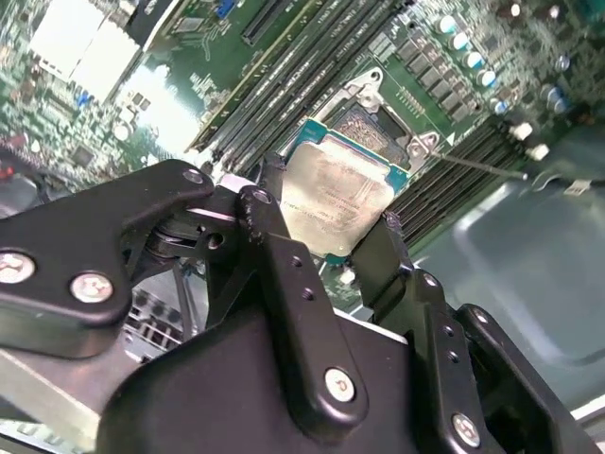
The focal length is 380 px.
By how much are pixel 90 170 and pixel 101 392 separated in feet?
0.740

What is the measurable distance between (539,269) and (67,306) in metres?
0.225

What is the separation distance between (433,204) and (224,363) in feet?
0.755

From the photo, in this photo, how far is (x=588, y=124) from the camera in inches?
9.20

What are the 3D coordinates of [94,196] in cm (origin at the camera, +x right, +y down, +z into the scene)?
(-4.3, -0.6, 7.8)

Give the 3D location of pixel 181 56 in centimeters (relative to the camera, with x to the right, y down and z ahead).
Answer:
(-6.8, -9.6, 21.3)

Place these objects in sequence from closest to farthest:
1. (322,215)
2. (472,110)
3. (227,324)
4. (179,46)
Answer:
1. (227,324)
2. (322,215)
3. (179,46)
4. (472,110)

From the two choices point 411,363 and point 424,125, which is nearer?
point 411,363

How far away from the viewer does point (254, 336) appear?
7.2 cm

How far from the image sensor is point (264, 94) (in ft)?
0.727

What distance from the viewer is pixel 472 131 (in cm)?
24.0

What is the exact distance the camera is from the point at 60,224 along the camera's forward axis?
0.220 ft

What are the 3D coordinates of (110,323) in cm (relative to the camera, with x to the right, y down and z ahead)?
(-3.0, 1.5, 5.8)

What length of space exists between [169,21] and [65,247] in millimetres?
116

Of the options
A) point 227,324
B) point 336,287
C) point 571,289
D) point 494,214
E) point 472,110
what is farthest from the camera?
point 336,287

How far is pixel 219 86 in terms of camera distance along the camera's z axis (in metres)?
0.222

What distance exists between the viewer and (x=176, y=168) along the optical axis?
10.3 cm

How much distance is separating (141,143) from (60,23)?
73 mm

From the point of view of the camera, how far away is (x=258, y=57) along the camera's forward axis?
21.4 centimetres

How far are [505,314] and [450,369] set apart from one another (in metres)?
0.148

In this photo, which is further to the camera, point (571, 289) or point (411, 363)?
point (571, 289)

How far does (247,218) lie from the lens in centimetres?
10.0

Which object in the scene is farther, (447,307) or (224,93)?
(224,93)
